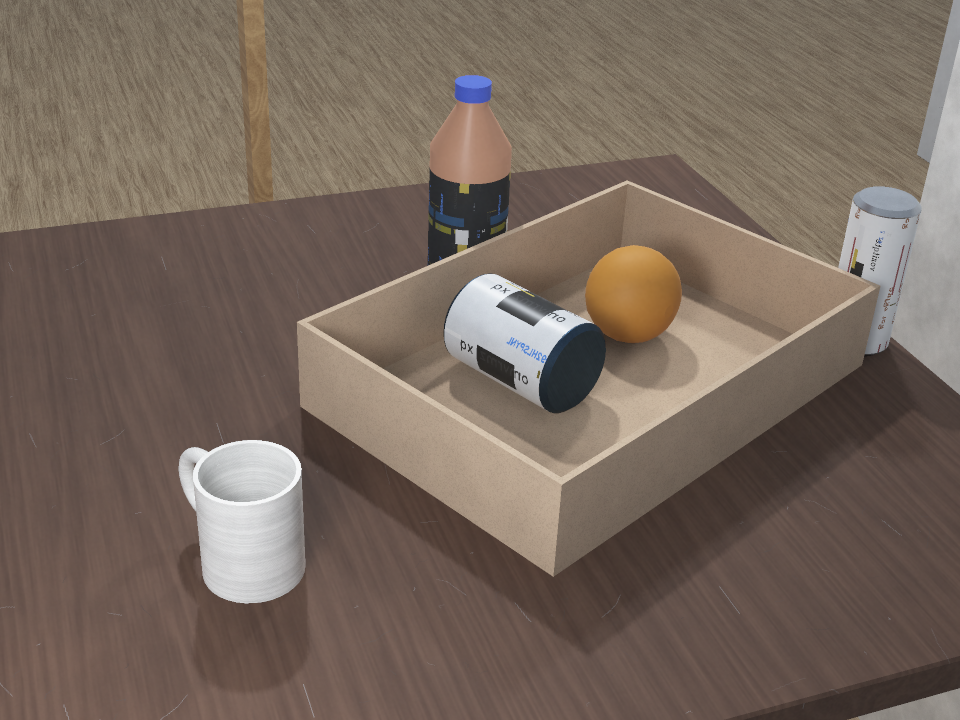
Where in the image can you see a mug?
[247, 533]

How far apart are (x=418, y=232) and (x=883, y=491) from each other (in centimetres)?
51.6

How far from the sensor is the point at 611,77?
4.165m

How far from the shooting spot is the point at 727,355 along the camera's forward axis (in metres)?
1.070

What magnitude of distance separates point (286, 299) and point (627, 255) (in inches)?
11.78

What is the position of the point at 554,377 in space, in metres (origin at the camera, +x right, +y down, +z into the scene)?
(0.055, 0.013, 0.954)

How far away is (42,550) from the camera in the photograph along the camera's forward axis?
2.757ft

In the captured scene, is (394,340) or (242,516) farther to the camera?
(394,340)

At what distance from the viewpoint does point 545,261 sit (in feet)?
3.717

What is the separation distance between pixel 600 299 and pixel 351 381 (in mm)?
231

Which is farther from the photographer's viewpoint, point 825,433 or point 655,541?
point 825,433

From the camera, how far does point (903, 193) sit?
1039 mm

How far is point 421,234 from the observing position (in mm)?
1239

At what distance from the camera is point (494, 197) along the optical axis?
108.9 centimetres

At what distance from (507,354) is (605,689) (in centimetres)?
29.2

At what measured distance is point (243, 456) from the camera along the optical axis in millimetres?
822

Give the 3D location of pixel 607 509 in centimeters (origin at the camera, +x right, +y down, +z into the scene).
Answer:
(8.4, 9.8, 85.4)

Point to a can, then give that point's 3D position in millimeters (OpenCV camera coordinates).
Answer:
[881, 251], at (317, -86, 1026)

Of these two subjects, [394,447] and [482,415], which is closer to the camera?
[394,447]
